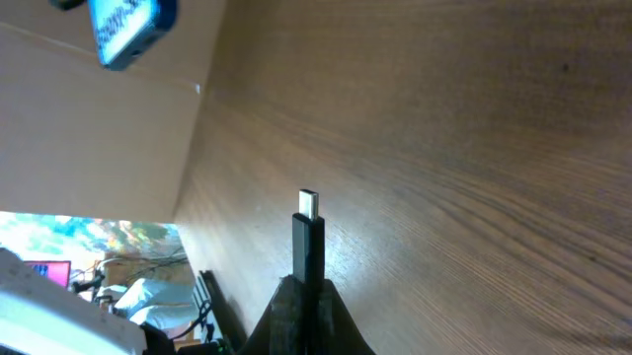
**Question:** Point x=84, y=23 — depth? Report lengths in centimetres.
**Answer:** About 68.7 cm from the camera.

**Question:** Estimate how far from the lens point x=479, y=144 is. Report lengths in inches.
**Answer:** Around 9.5 in.

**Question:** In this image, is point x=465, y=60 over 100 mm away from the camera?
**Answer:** Yep.

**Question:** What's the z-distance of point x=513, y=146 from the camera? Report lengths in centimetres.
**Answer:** Roughly 22.3 cm from the viewpoint.

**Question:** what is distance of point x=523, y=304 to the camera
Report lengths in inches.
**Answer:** I'd estimate 8.0 in.

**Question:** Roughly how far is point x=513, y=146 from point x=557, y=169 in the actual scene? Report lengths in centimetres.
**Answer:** About 3.2 cm apart.

